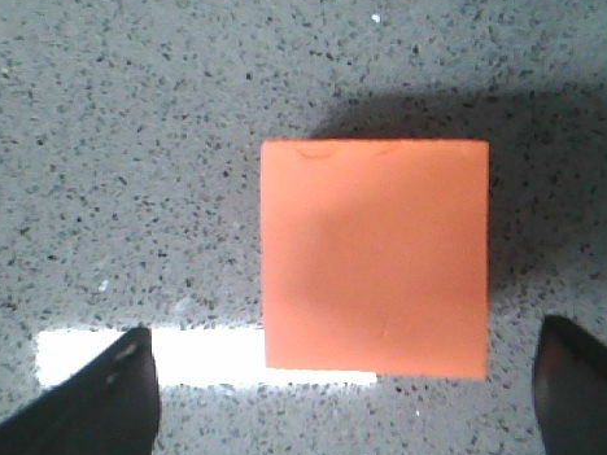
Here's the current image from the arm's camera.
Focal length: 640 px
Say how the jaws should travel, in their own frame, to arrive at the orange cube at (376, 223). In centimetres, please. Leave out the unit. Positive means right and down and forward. 0.5, -0.6, 5.5
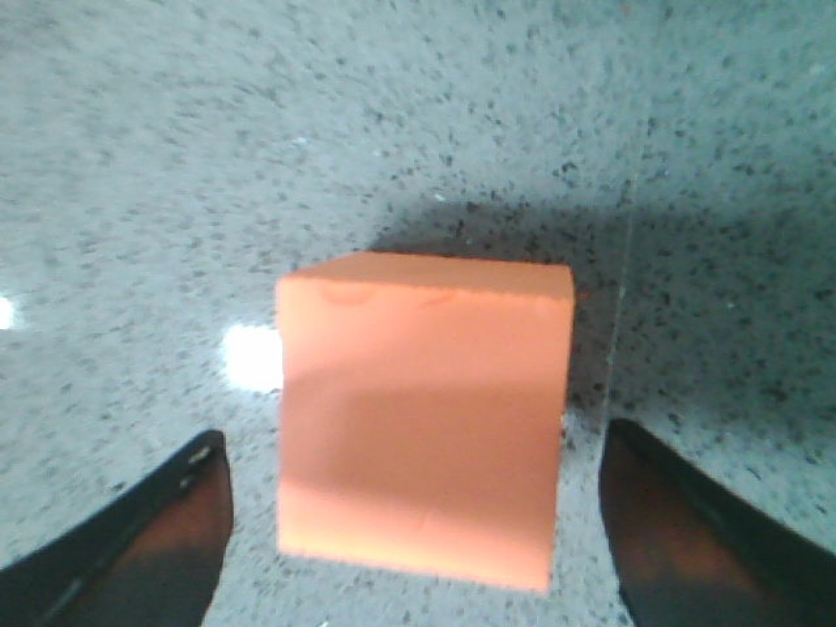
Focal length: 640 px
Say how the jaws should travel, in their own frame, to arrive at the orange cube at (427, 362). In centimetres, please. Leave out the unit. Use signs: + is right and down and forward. 0.0, -1.5, 1.6
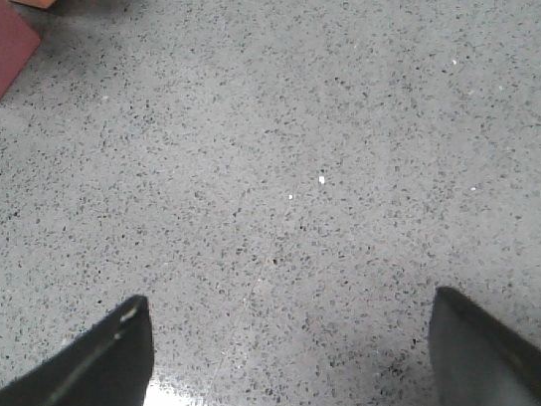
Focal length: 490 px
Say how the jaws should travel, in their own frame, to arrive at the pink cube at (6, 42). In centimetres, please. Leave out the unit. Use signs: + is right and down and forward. -20.3, -4.9, 26.1
